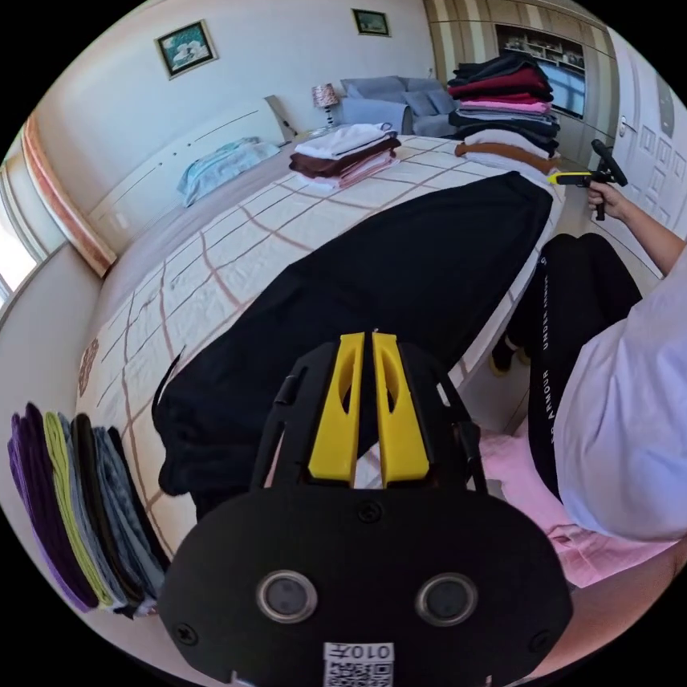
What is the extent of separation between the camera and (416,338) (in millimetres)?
286

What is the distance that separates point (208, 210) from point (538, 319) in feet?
4.606

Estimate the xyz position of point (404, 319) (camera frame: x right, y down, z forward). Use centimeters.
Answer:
(8.3, -3.2, 29.8)

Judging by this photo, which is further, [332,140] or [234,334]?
[332,140]

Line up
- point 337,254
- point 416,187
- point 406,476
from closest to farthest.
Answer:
1. point 406,476
2. point 337,254
3. point 416,187

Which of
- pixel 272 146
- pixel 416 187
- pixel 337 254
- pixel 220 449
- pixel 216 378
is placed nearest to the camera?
pixel 220 449

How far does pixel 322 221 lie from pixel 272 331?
1.123 ft

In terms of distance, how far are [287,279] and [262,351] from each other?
12.9cm

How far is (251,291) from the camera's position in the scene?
432mm

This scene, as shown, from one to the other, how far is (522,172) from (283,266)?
2.697 feet

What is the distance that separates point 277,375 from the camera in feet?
0.958

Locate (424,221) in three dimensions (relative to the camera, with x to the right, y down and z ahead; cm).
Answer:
(15.8, -24.2, 38.7)

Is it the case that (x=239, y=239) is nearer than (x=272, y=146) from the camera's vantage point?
Yes

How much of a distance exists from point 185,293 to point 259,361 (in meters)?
0.410

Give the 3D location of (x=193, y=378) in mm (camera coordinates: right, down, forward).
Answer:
(-242, 56, 316)

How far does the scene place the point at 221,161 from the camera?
1.189 meters

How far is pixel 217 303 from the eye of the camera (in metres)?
0.450

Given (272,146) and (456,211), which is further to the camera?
(272,146)

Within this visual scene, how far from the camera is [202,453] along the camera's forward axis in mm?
246

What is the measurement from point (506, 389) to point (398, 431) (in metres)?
0.918

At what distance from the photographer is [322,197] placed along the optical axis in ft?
1.933

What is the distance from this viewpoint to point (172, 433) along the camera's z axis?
0.272 metres

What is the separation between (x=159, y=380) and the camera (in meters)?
0.394
